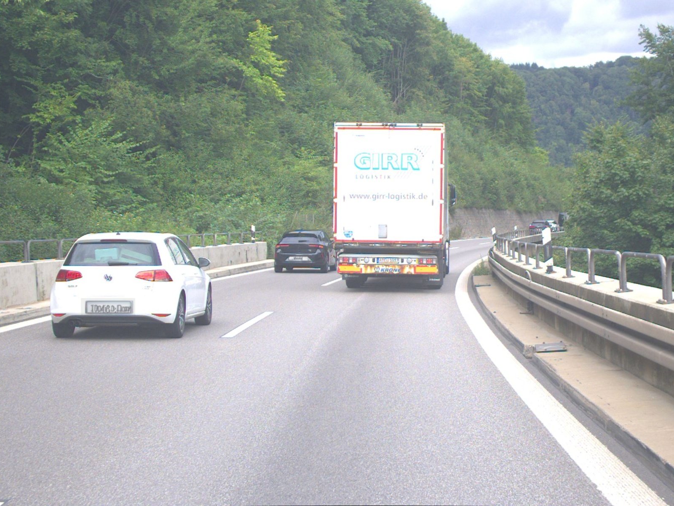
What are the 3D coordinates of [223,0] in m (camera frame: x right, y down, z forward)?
(-5.85, -12.88, 74.30)

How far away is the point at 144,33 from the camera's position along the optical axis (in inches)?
2720

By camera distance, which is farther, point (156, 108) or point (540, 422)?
point (156, 108)

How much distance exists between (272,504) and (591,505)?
1.74 metres

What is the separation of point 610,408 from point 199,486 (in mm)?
4118

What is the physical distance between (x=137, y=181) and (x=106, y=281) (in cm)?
4831

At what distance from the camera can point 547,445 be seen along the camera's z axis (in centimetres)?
1031

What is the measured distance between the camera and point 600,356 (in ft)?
51.2

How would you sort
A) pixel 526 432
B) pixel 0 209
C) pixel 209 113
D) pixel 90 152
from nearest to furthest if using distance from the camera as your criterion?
pixel 526 432 → pixel 0 209 → pixel 90 152 → pixel 209 113

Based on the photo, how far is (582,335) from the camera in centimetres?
1773

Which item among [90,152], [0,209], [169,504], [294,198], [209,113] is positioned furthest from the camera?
[294,198]

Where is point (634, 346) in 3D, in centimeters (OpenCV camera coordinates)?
(266, 83, 1288)

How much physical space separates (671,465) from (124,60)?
6002cm

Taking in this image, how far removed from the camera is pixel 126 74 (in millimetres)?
66113

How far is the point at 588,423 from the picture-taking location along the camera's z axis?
1132cm

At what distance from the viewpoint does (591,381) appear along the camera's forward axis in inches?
519

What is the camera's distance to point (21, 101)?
71.2m

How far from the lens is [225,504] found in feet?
26.1

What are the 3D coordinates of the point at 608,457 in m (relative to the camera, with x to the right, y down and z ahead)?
(1.82, 1.36, 9.63)

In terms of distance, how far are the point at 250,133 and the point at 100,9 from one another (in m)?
11.3

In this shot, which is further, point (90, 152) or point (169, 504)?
point (90, 152)

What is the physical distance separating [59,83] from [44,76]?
3465 millimetres

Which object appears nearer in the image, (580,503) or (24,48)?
(580,503)
